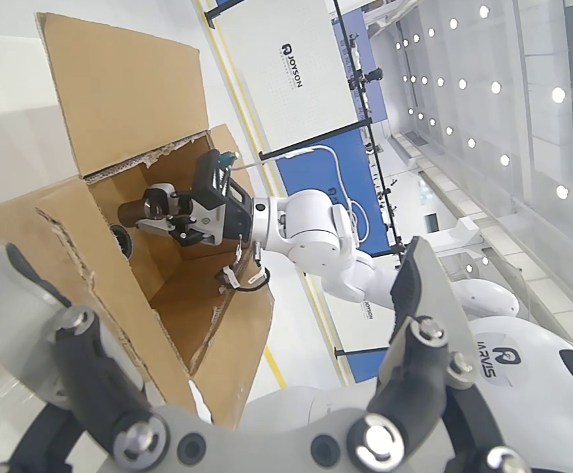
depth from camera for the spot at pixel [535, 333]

Its depth is about 48.0 centimetres.

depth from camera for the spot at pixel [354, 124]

Its depth is about 302.5 centimetres.

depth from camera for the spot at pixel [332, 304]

Its depth is about 396.3 centimetres.

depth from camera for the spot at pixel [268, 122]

Its depth is about 310.8 centimetres.

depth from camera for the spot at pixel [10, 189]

Its depth is about 32.3 centimetres.

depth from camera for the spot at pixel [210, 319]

Its depth is about 40.9 centimetres.

